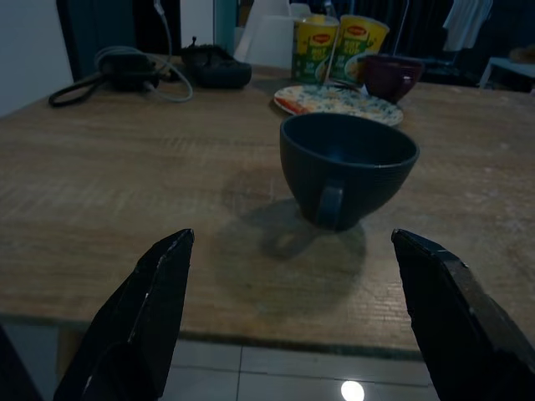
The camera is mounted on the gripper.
**Which has the larger depth value, the dark mug seen at (346, 148) or the handle seen at (328, 215)?**
The dark mug.

**What would the handle seen at (328, 215) measure tip to tip?**
2.8cm.

**For a two-finger grasp, how wide is the handle seen at (328, 215)?**
1.2cm.

